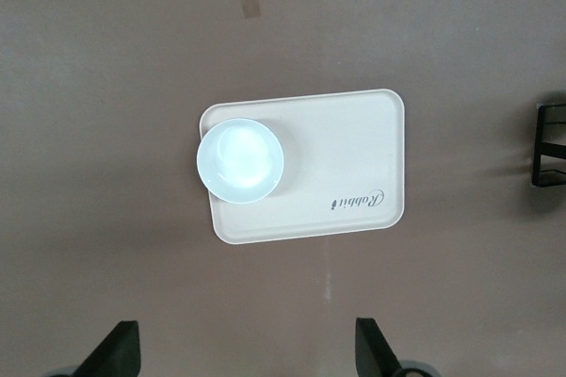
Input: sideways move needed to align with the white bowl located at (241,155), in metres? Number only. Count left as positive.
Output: +0.036
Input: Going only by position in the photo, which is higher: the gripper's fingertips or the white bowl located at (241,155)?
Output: the white bowl located at (241,155)
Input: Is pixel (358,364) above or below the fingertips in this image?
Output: below
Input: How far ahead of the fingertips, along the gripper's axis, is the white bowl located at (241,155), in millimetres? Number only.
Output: 382
